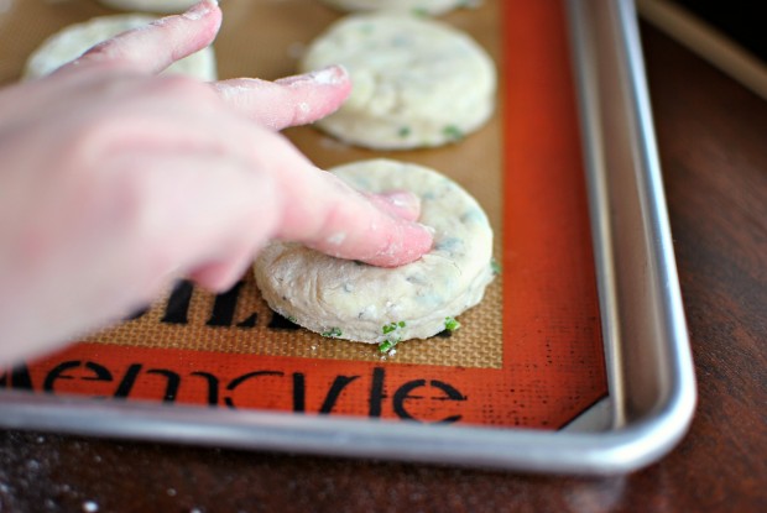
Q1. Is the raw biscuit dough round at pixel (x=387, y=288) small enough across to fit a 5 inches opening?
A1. Yes.

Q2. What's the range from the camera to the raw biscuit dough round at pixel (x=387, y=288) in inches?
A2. 13.4 inches.

